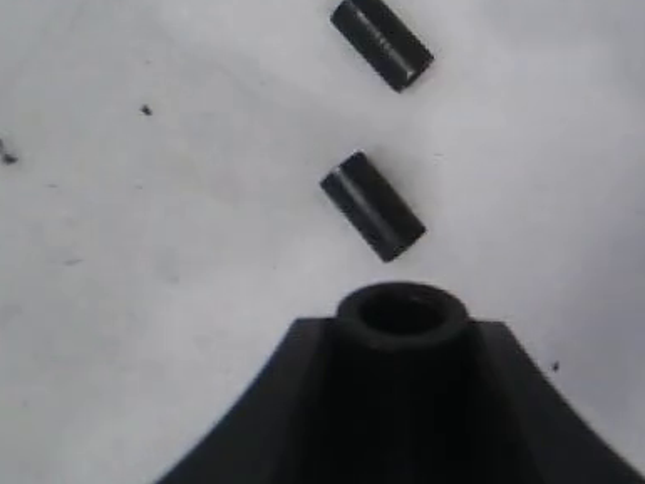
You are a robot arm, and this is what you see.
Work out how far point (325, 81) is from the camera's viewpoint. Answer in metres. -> 0.281
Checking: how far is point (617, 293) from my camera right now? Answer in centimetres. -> 28.4
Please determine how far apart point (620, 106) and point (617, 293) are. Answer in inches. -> 2.7
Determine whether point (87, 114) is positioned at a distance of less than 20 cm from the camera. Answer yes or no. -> No
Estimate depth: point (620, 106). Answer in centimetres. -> 29.0
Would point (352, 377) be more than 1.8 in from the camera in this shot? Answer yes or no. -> Yes
